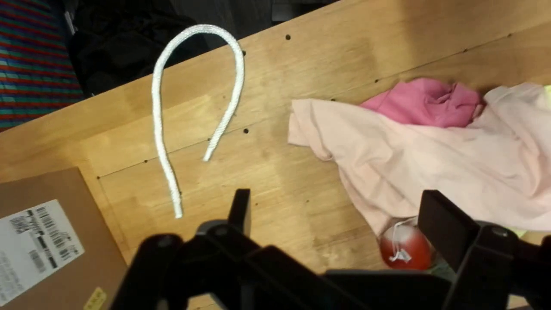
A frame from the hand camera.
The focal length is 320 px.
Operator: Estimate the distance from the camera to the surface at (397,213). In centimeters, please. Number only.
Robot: 50.8
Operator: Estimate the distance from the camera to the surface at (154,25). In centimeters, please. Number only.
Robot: 136.4
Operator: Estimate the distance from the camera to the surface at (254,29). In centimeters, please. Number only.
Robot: 138.8
